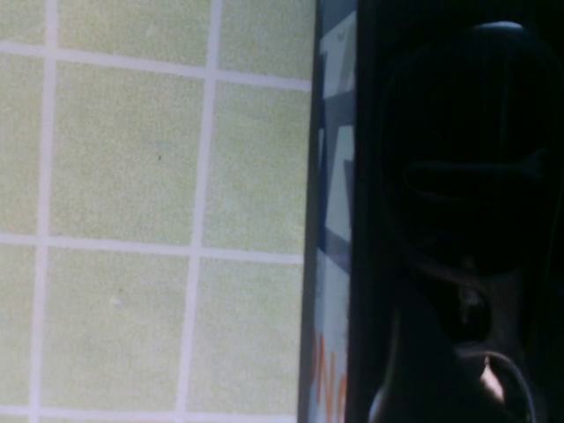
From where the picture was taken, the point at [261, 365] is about 0.16 meters away.
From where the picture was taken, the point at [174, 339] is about 0.15 meters away.
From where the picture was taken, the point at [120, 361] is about 0.15 meters away.
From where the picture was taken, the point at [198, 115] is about 0.14 meters away.
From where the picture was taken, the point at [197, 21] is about 0.14 meters away.
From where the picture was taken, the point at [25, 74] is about 0.14 meters away.
